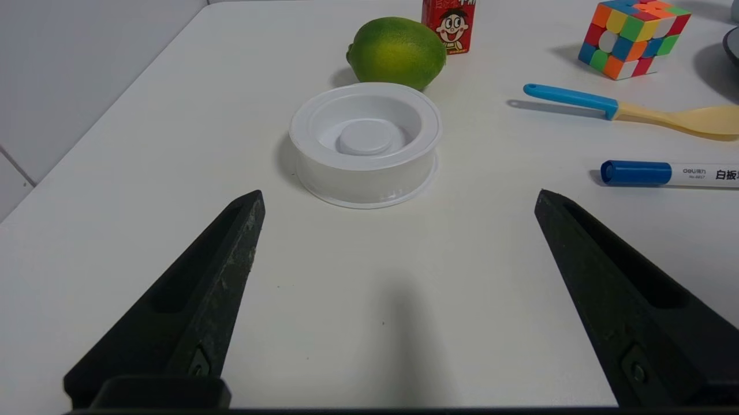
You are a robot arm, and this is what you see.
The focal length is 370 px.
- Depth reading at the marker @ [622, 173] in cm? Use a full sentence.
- Measured from the camera, the marker @ [622, 173] is 24.6 cm away.
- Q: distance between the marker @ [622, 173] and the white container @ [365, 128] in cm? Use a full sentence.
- Measured point to point, the marker @ [622, 173] and the white container @ [365, 128] are 17.8 cm apart.
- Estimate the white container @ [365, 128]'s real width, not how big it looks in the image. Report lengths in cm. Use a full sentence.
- The true width of the white container @ [365, 128] is 9.2 cm.
